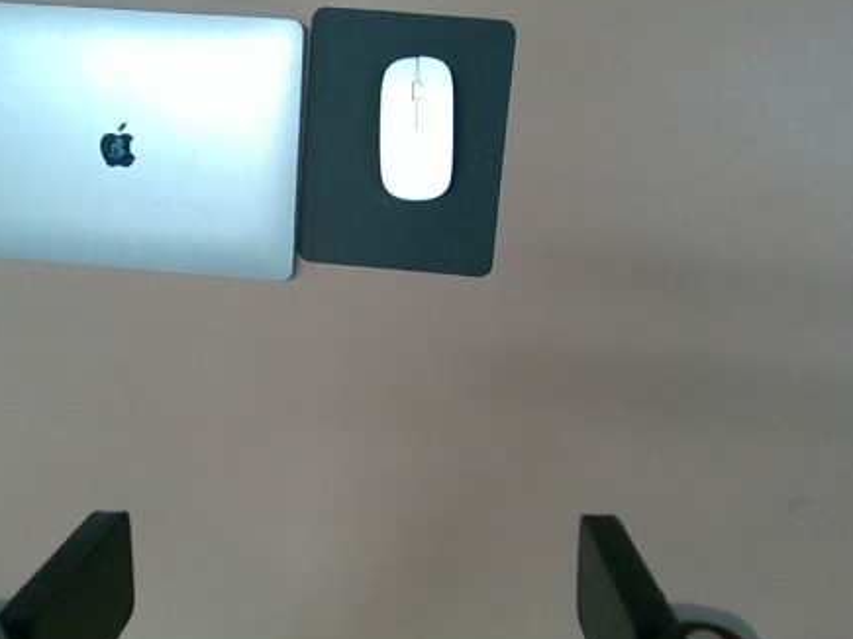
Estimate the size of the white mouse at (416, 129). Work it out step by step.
Real size ≈ 11.4 cm
Edges: (416, 57), (416, 200)
Apparent size = 200 − 57 = 143 px
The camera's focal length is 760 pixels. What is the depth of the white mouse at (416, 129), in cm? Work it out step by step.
Distance = focal length × real size ÷ apparent size = 760 × 11.4 ÷ 143 = 60.6 cm
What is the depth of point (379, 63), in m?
0.613
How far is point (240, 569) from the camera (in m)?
0.693
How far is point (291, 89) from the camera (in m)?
0.612
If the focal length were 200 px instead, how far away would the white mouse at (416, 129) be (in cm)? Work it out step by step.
Distance = focal length × real size ÷ apparent size = 200 × 11.4 ÷ 143 = 15.9 cm
